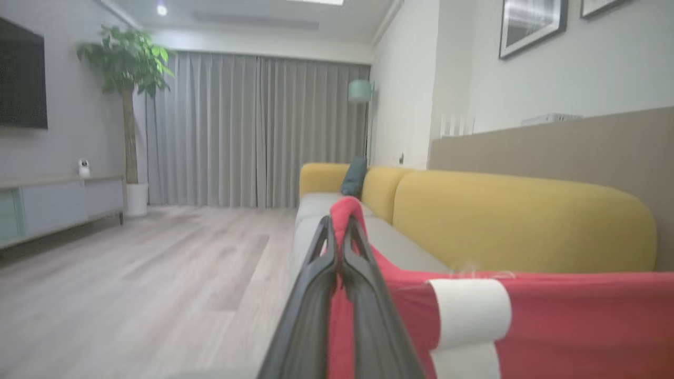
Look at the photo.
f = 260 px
How far apart are the point at (326, 153) and the point at (561, 165) in real space, point to point?
A. 1.0m
B. 0.5m
C. 3.1m
D. 1.7m
C. 3.1m
Say the depth of the point at (326, 153).
A. 3.7m
B. 1.9m
A. 3.7m
What's the length of the vector from the point at (162, 149) to the point at (401, 152)?
A. 3.1m
B. 1.5m
C. 0.4m
D. 0.7m
A. 3.1m
Say how far the point at (313, 65) is from the point at (263, 177).
A. 1.1m
B. 1.7m
B. 1.7m
Which one is more in the foreground, the point at (113, 43) or the point at (263, 177)?
A. the point at (113, 43)
B. the point at (263, 177)
A. the point at (113, 43)
Which has the lower depth value, the point at (401, 152) or the point at (561, 165)?
A. the point at (561, 165)
B. the point at (401, 152)
A. the point at (561, 165)
Give the depth of the point at (162, 149) relative to the camera.
A. 22.0m
B. 6.3m
C. 3.4m
D. 11.8m
C. 3.4m
